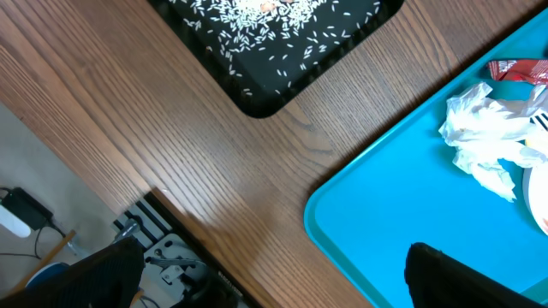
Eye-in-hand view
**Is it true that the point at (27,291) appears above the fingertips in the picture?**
no

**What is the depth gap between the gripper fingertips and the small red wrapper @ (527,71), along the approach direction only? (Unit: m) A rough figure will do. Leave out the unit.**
0.22

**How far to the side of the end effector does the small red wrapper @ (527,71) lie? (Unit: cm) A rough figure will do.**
26 to the right

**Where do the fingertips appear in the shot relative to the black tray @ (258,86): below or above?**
below

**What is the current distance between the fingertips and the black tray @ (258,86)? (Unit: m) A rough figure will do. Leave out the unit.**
0.23

